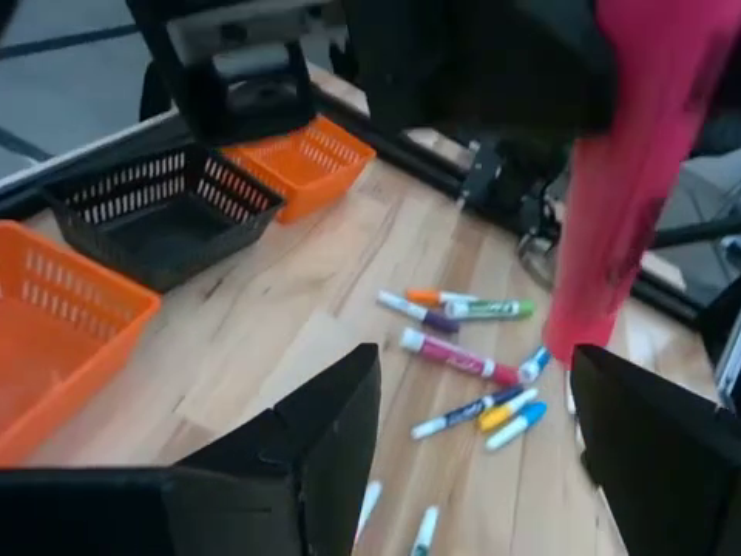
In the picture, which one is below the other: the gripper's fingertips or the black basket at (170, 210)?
the gripper's fingertips
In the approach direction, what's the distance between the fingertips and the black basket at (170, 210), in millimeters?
361 millimeters
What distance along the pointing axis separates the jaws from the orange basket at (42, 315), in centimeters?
21.2 centimeters
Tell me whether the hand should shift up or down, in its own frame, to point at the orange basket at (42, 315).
down
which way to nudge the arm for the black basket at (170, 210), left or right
left
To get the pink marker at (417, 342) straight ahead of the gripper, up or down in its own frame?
down
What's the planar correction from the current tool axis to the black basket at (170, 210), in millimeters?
left by 258 millimeters and down by 40 millimeters
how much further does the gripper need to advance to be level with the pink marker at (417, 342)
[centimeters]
32.6 centimeters
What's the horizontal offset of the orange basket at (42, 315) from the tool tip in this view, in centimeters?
left by 27.9 centimeters
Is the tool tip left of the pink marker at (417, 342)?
no
